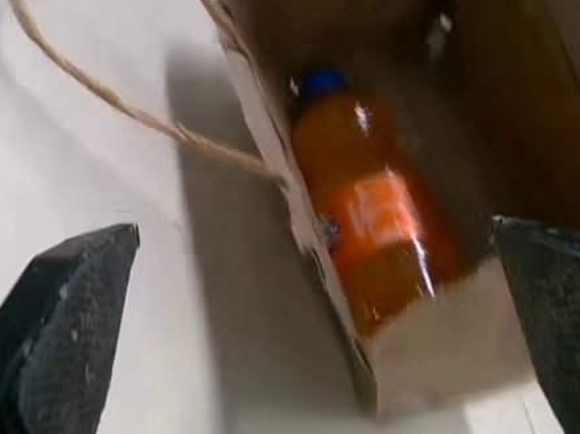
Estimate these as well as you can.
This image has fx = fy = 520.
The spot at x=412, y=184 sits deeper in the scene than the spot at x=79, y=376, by 18 centimetres.
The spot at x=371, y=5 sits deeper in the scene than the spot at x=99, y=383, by 22 centimetres.
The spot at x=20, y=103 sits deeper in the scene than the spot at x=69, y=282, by 11 centimetres.
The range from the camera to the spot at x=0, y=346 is 6 centimetres.
